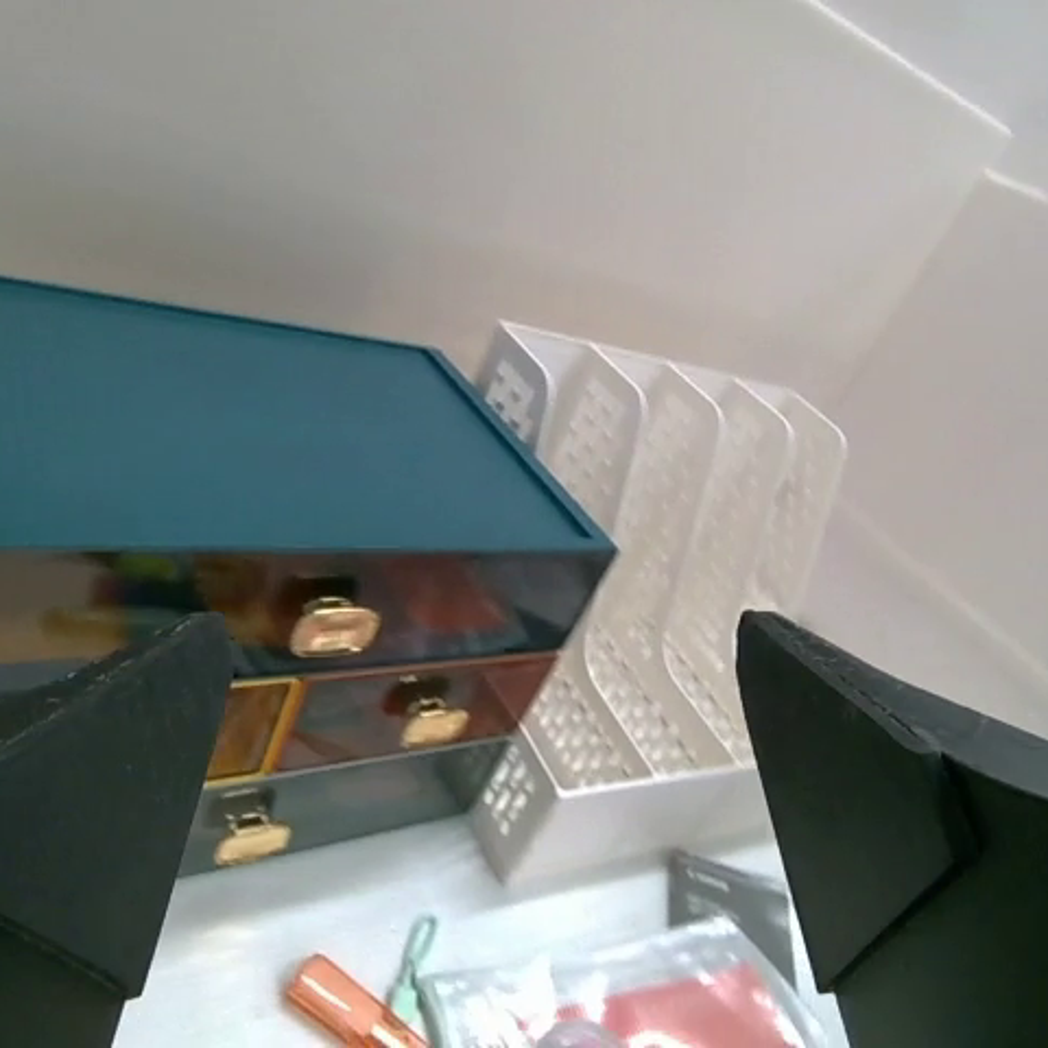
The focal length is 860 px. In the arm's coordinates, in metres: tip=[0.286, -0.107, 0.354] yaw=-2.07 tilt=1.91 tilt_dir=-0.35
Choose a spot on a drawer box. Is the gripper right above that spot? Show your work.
Drawer box: pixel (308, 808)
Where the gripper would land: (296, 1008)
Gap right in the image ≈ 0.007 m
Gap up in the image ≈ 0.217 m
Image right, in the arm's axes = (cos(yaw), sin(yaw)) = (cos(-2.07), sin(-2.07)) = (-0.479, -0.878)
Image up, in the arm's axes = (-sin(yaw), cos(yaw)) = (0.878, -0.479)
Move = gap right × image right + gap up × image up = 0.007 × (-0.479, -0.878) + 0.217 × (0.878, -0.479) = (0.187, -0.110) m
Goal = tip + move = (0.286, -0.107) + (0.187, -0.110) = (0.473, -0.217) m
Distance to move = √(0.187² + (-0.110)²) = 0.217 m
Lined up (within 0.02 m)? 0.217 ≥ 0.02, so no
